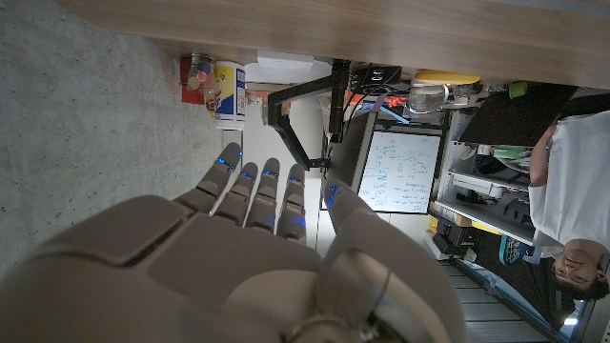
### How far is the spot at pixel 451,74 from me, looking through this camera?
approximately 602 millimetres

### how far behind the spot at pixel 526,250, depth-wise, is the spot at pixel 457,215?
approximately 526 millimetres

### So how much further back is the spot at pixel 471,275 than the spot at pixel 479,26, then?
approximately 2054 millimetres

